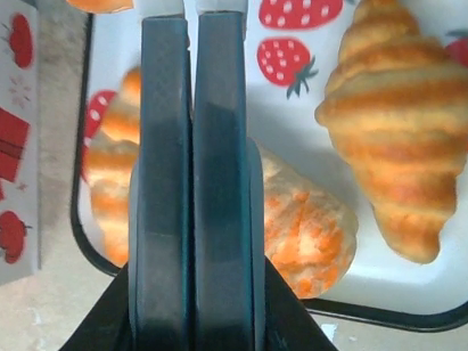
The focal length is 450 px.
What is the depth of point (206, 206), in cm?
7.1
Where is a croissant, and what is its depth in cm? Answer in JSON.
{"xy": [400, 107], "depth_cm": 22.3}
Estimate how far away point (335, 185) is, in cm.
27.5
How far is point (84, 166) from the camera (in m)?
0.300
